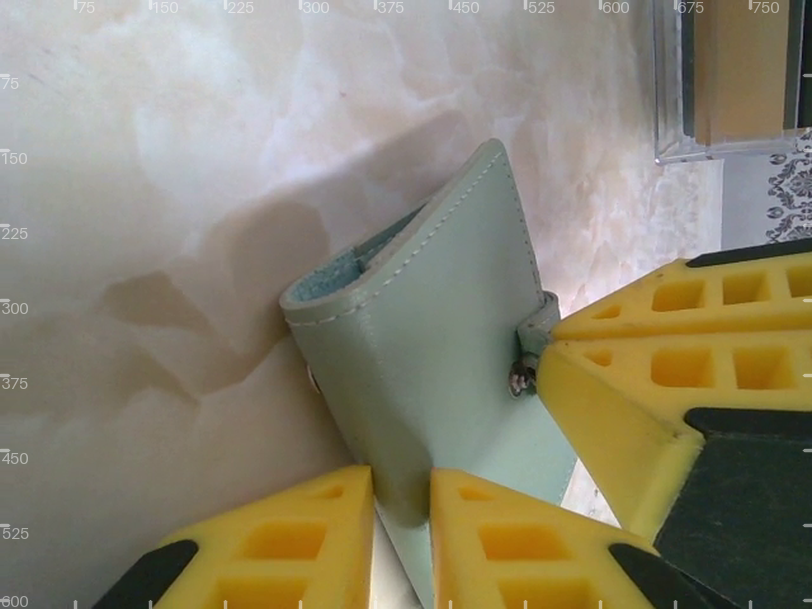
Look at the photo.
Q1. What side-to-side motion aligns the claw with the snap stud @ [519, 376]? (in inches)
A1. 1.1 inches right

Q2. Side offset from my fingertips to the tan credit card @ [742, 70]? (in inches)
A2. 6.8 inches right

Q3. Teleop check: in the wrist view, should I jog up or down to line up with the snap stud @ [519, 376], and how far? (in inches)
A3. 0.2 inches up

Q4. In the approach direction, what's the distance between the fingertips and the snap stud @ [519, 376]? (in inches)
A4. 1.2 inches

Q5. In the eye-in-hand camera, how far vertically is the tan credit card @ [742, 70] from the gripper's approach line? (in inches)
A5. 2.8 inches up

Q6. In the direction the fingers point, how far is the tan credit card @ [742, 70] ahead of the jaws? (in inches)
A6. 8.2 inches

